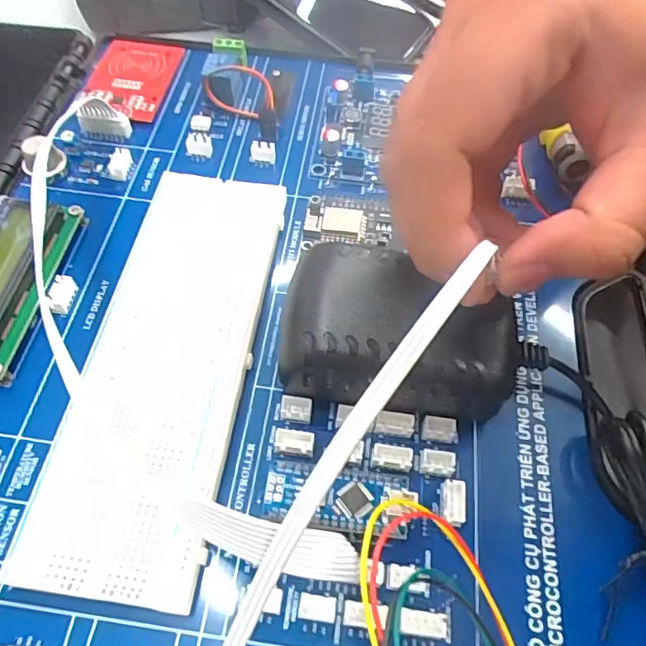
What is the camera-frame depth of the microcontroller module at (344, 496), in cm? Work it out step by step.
Edges: (261, 500), (407, 527)
Actual size across the line of sight ≈ 4.7 cm
Apparent size = √((407 - 261)² + (527 - 500)²) = 148 px
Focal length ≈ 540 px
Depth = focal length × actual size / apparent size = 540 × 4.7 / 148 = 17.1 cm
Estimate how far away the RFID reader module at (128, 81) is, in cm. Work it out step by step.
Edges: (174, 45), (135, 122)
Actual size across the line of sight ≈ 4.4 cm
Apparent size = √((174 - 135)² + (122 - 45)²) = 86 px
Depth = focal length × actual size / apparent size = 540 × 4.4 / 86 = 27.6 cm
